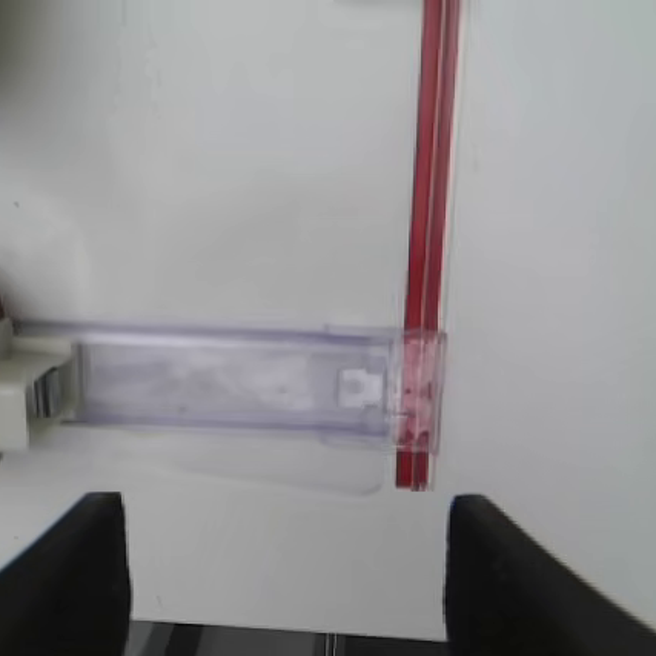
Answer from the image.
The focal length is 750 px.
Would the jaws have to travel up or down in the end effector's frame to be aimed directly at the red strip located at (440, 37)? Up
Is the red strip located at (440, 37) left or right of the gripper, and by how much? Right: 4.3 centimetres
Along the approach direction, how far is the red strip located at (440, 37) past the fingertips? 12.6 centimetres
